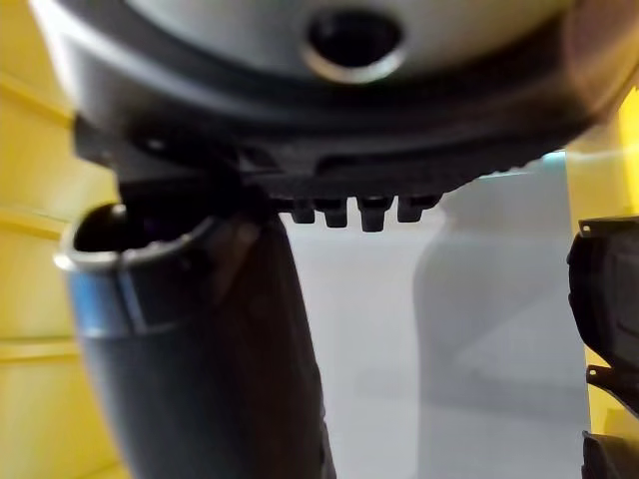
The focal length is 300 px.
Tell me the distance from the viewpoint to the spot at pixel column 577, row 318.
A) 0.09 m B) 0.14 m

B) 0.14 m

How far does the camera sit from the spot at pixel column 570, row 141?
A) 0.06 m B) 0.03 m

A) 0.06 m

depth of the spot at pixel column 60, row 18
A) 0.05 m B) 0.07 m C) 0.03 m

A) 0.05 m

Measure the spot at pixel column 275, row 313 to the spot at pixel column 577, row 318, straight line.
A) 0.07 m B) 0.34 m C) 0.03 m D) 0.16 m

D) 0.16 m

